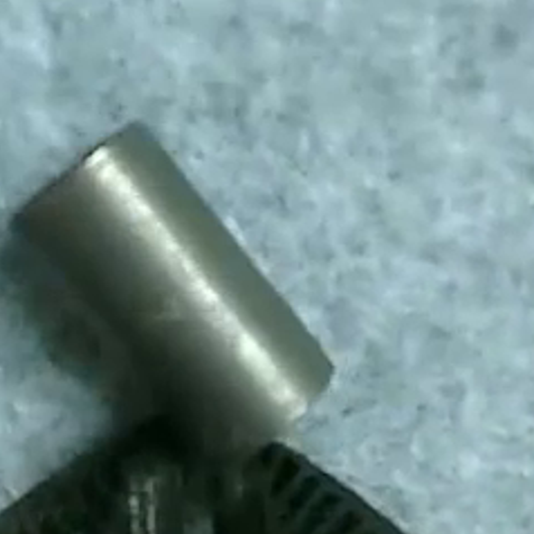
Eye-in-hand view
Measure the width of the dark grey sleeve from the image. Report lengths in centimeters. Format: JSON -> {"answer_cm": 1.5}
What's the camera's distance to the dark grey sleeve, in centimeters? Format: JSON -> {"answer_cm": 10.2}
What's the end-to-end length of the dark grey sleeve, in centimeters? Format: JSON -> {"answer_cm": 3.4}
